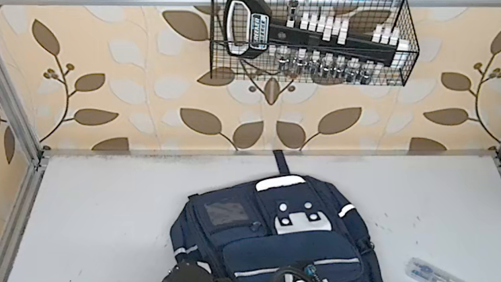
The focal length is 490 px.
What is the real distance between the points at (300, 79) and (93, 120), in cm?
50.3
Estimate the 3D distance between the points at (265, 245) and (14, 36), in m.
0.676
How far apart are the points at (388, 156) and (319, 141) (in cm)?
17.4
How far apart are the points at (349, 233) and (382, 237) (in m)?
0.115
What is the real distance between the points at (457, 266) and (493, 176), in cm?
30.4
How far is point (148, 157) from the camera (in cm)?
122.8
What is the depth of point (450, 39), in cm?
102.0
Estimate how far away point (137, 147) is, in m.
1.254
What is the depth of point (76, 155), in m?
1.238
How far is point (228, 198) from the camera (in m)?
1.055
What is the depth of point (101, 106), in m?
1.153
